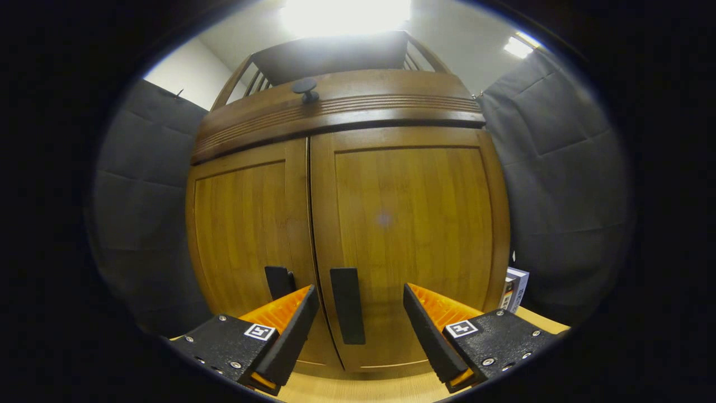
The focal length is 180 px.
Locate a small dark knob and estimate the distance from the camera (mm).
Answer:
(305, 87), 196 mm

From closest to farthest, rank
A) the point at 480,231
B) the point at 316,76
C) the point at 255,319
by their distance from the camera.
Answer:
the point at 255,319
the point at 480,231
the point at 316,76

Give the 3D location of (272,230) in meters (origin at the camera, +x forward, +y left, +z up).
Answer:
(0.217, 0.114, -0.037)

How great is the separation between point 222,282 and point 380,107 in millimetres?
407

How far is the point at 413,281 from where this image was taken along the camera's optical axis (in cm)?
20.0

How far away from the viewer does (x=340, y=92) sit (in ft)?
0.753

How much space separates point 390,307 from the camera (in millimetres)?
199

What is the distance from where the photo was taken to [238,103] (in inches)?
9.46

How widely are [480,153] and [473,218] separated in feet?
0.352

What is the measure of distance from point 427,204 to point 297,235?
0.550ft

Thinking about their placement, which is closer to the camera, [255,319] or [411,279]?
[255,319]

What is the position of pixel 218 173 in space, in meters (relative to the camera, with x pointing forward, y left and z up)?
(0.227, 0.233, 0.061)

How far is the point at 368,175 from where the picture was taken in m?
0.215

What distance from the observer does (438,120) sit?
0.216 metres

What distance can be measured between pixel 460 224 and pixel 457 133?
0.146 m

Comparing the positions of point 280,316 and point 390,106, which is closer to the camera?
point 280,316

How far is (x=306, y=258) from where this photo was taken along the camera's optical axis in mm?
211

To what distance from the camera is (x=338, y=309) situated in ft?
0.577
